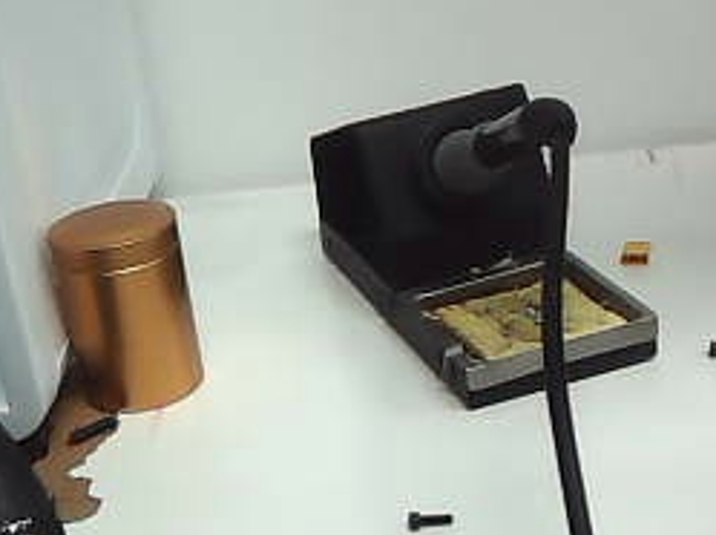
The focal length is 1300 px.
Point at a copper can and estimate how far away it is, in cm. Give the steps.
Pixel: (122, 283)
Edge pixels: (106, 202), (144, 409)
Span in the image = √((144 - 106)² + (409 - 202)²) = 210 px
True span ≈ 7.5 cm
Distance = focal length × true span / span in the image = 1300 × 7.5 / 210 = 46.4 cm
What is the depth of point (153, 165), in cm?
64.2
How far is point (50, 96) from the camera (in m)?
0.473
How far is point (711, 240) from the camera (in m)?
0.533
